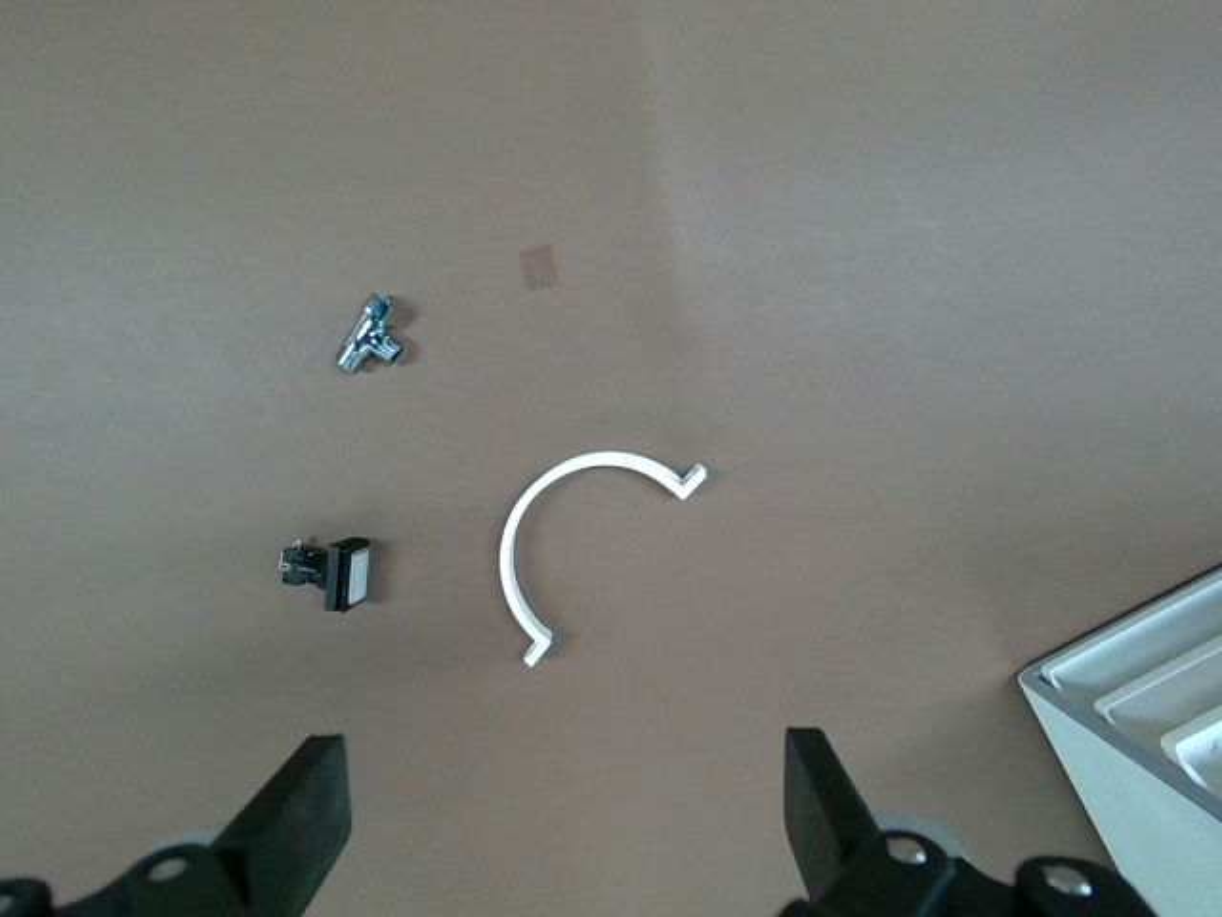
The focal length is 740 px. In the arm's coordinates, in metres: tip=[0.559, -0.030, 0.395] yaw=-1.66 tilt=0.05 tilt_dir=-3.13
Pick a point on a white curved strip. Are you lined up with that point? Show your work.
White curved strip: pixel (596, 459)
Going straight down, the gripper lands at: (601, 477)
Offset right in the picture: about -0.002 m
Offset up in the picture: about 0.015 m
Picture right, in the arm's axes = (cos(yaw), sin(yaw)) = (cos(-1.66), sin(-1.66)) = (-0.089, -0.996)
Picture up, in the arm's axes = (-sin(yaw), cos(yaw)) = (0.996, -0.089)
Move = offset right * picture right + offset up * picture up = -0.002 * (-0.089, -0.996) + 0.015 * (0.996, -0.089) = (0.015, 0.001) m
New position = tip + move = (0.559, -0.030) + (0.015, 0.001) = (0.574, -0.029) m
Length of the move = sqrt(0.015^2 + 0.001^2) = 0.015 m
Lined up (within 0.02 m)? 0.015 < 0.02, so yes
